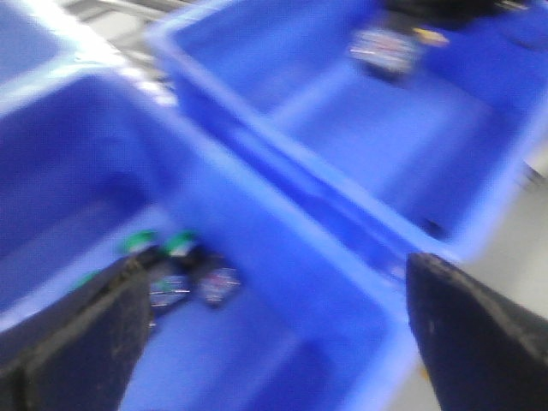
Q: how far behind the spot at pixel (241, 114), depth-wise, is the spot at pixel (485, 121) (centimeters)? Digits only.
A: 26.0
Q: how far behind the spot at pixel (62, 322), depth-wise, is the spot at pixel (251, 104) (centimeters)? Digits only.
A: 49.2
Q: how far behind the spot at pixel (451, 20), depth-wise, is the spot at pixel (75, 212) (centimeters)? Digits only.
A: 14.9
